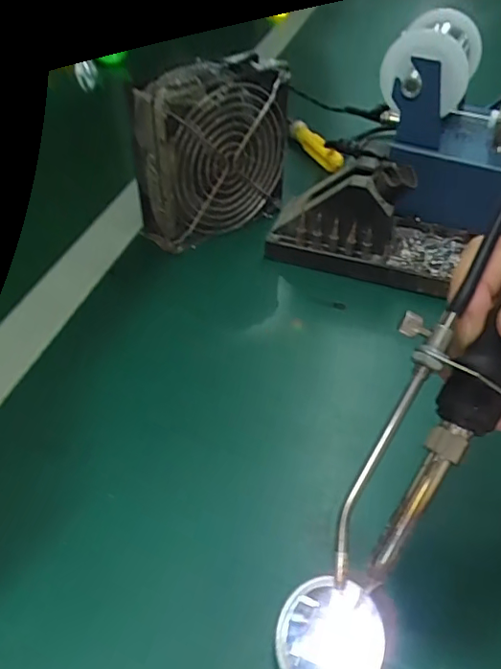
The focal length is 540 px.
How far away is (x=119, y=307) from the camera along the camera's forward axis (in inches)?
17.74

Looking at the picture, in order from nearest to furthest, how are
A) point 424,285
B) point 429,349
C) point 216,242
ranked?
point 429,349 → point 424,285 → point 216,242

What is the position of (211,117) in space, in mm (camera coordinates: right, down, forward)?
(-28, -153, 385)

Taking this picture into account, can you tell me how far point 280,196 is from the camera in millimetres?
477

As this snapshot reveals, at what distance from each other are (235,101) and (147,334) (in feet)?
0.647

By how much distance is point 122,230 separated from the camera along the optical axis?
0.444m

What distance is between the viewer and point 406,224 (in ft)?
1.472

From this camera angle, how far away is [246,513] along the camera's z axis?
480mm

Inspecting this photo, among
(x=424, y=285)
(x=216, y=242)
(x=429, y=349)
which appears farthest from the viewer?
(x=216, y=242)

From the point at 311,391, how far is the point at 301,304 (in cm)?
8.4

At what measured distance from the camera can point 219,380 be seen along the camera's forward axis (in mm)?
469

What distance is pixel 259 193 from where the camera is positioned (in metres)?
0.452

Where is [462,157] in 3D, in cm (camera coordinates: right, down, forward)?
(16.2, -13.5, 41.4)

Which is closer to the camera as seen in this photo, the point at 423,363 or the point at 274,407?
the point at 423,363

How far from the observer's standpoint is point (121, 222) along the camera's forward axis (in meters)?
0.441

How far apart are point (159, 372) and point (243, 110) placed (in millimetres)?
220

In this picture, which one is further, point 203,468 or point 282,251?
point 203,468

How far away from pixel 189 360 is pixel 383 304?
17.0 cm

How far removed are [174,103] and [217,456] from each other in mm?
288

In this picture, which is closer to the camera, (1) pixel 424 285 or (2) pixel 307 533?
(1) pixel 424 285

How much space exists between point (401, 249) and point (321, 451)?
0.617 ft

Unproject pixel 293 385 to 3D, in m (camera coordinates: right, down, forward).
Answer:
(0.037, 0.044, 0.462)

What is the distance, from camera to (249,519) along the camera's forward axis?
48.0 cm
